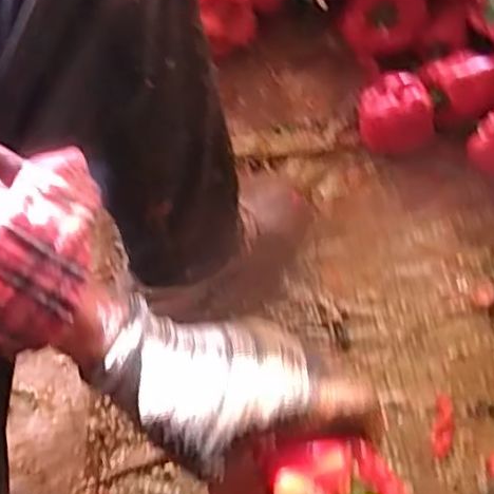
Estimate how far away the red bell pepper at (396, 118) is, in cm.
80.1
